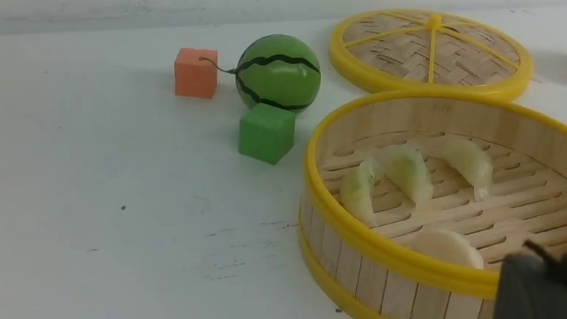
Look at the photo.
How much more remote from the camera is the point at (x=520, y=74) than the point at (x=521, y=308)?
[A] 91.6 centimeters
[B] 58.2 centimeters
B

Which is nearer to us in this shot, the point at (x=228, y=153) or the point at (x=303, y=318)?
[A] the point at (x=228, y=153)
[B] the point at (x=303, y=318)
B

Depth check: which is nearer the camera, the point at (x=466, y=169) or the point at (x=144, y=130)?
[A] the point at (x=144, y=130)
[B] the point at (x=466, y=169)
B

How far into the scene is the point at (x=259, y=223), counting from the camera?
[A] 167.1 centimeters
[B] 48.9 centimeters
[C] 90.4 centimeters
B

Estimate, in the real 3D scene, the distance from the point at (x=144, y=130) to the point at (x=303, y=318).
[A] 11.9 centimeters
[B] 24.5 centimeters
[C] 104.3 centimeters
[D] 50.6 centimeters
B

